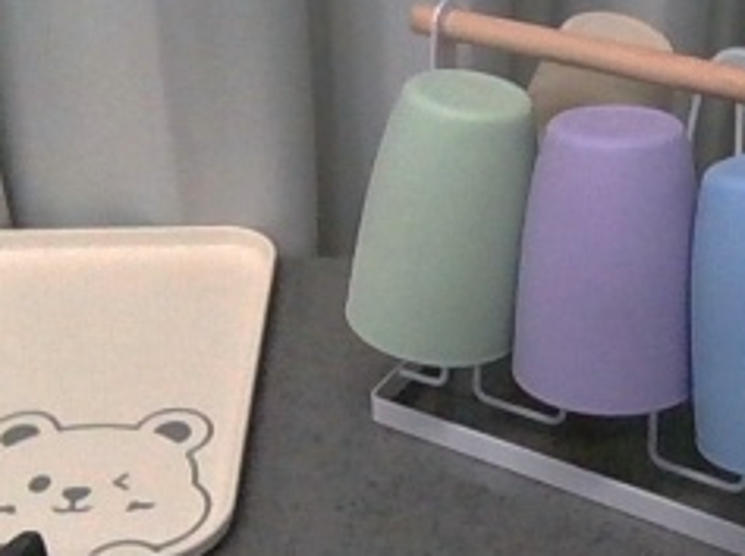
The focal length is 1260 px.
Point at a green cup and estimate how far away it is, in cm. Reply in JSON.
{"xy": [451, 174], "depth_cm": 48.6}
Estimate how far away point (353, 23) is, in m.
0.674
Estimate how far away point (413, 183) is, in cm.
49.3
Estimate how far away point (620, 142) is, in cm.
45.4
